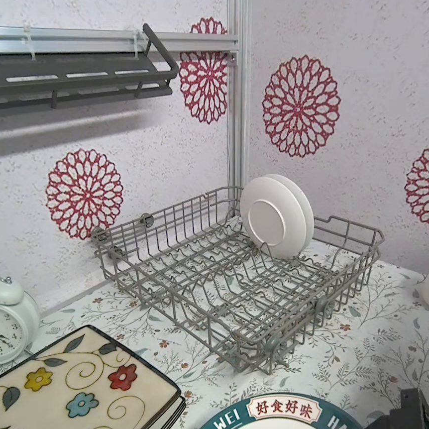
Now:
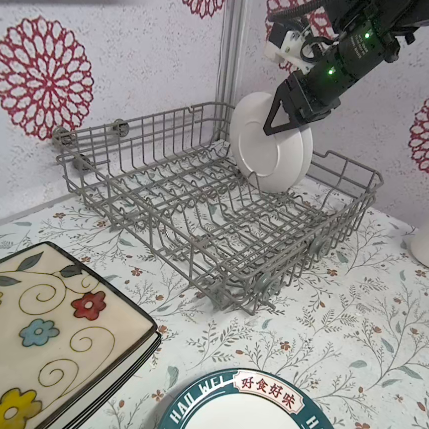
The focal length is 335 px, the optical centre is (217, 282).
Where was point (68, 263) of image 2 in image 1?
[105, 342]
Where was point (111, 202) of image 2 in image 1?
[141, 284]
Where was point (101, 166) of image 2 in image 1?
[131, 253]
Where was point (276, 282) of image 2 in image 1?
[285, 342]
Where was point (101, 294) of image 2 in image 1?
[133, 367]
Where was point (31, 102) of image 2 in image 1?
[73, 212]
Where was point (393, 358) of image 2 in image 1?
hidden
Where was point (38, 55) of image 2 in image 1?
[79, 177]
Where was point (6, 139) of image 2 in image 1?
[54, 243]
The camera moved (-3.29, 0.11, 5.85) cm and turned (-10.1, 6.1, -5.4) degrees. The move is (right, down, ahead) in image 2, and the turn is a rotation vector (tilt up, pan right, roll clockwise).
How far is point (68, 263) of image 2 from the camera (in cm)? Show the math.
Match in image 1: (105, 342)
Lens distortion: small
Corrected for the turn = (105, 342) rotated by (10.1, -6.1, 5.4) degrees = (63, 271)
Parallax in y = 271 − 263 = 8 px, too small to triangulate
Estimated depth ≈ 42.3 cm
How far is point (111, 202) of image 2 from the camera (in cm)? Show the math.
Match in image 1: (141, 284)
Lens distortion: small, but non-square pixels can throw off triangulation
Estimated depth ≈ 62.1 cm
